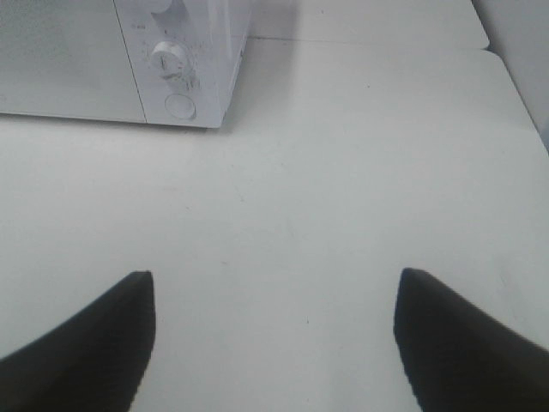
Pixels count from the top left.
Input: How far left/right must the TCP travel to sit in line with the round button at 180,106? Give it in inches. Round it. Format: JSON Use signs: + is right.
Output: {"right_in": -4}
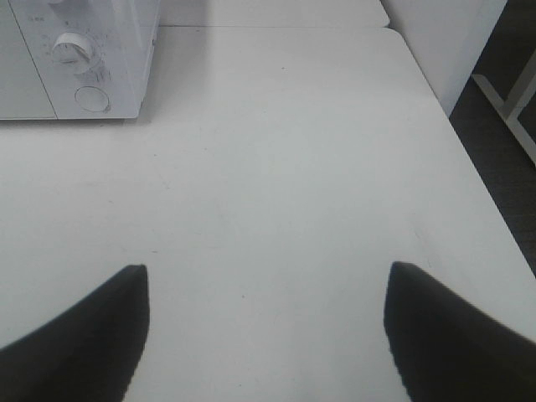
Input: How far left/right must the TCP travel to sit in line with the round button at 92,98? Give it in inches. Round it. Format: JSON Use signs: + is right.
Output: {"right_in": -7}
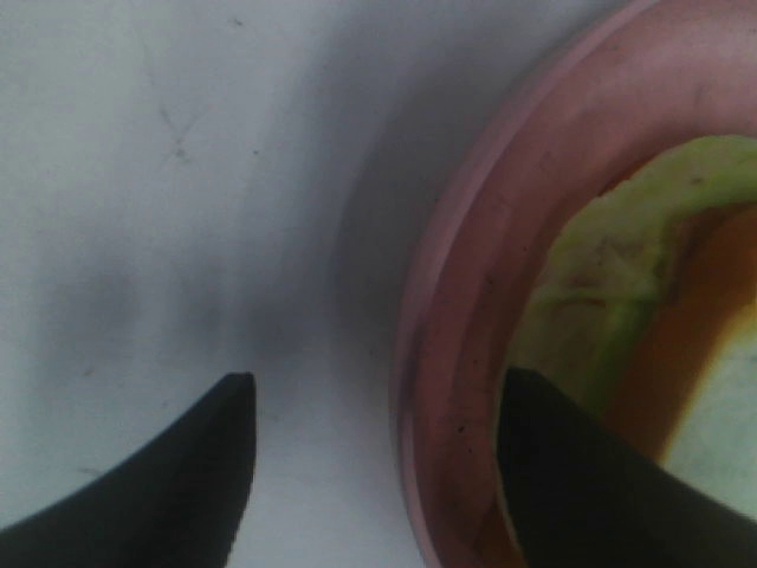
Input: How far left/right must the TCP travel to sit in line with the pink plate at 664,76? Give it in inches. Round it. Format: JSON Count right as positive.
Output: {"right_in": 3}
